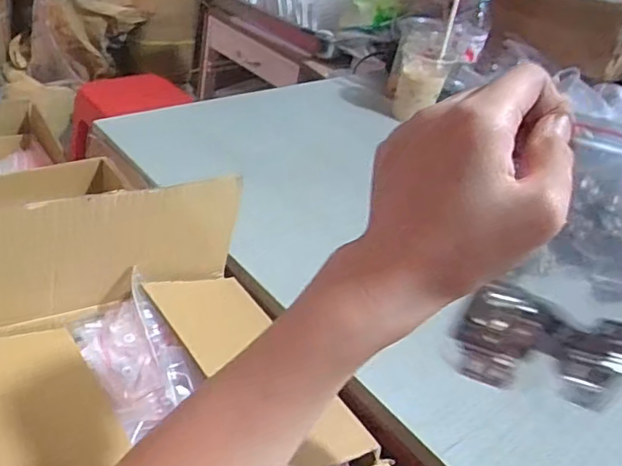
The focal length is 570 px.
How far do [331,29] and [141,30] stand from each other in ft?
4.158

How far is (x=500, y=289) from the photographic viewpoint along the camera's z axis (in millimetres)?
353

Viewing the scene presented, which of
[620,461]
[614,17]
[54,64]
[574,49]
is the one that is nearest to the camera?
[620,461]

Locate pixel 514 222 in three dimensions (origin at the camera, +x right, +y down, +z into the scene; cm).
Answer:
(8.0, -0.4, 24.5)

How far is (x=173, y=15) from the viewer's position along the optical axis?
2306mm

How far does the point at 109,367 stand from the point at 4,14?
2.272 meters

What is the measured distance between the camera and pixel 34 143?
1.002 metres

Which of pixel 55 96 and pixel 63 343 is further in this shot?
pixel 55 96

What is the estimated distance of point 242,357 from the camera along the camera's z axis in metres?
0.289

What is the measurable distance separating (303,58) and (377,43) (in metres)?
0.201

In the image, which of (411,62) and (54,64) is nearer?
(411,62)

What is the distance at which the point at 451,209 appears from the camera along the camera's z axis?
10.20 inches

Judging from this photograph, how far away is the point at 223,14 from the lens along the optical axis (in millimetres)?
1638

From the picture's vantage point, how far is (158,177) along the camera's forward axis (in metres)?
0.814

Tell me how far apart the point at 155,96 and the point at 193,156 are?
84.2cm

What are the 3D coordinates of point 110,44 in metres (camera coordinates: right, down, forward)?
(-0.811, -0.763, 2.231)

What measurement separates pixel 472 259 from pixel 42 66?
2.271 m

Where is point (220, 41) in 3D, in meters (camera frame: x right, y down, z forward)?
(-0.274, -0.570, 1.687)

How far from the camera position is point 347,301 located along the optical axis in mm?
267

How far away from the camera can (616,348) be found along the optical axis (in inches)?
13.92

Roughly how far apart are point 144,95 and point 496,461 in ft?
4.587

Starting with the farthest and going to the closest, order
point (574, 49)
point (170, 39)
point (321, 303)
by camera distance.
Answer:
point (170, 39) → point (574, 49) → point (321, 303)

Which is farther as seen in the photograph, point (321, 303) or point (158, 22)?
point (158, 22)
